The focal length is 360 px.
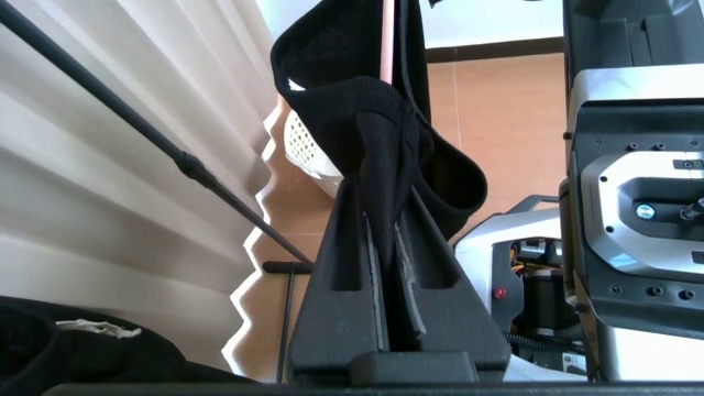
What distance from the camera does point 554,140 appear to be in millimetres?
1351

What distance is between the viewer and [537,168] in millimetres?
1323

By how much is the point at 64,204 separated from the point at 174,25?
497 millimetres

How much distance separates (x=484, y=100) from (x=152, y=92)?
4.038 feet

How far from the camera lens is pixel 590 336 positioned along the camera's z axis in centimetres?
35.9

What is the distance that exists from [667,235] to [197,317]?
1062 mm

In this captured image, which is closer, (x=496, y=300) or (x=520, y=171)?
(x=496, y=300)

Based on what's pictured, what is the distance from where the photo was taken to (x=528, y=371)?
86.8 centimetres

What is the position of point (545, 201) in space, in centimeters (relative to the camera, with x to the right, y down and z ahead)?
(57.9, 1.0, 104.7)

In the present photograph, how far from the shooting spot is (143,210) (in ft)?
2.731

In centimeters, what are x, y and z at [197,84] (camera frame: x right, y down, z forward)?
(-41.0, -31.1, 96.9)

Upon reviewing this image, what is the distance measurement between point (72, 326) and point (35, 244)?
0.320m

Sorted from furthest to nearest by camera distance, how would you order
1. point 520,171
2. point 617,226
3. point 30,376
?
point 520,171, point 617,226, point 30,376

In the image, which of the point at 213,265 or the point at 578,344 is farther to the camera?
the point at 213,265

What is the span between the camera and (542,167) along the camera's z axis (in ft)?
4.330

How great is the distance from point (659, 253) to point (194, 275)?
100.3 centimetres

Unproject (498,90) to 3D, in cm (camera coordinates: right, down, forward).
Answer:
(63.1, -45.2, 149.4)

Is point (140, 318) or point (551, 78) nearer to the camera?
point (140, 318)

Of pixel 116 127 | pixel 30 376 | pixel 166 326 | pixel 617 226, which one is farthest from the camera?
pixel 166 326

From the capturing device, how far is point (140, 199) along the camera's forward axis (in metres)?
0.820

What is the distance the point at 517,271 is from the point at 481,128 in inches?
25.05

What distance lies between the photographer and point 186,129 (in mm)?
942

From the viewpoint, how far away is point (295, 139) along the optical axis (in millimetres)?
1260
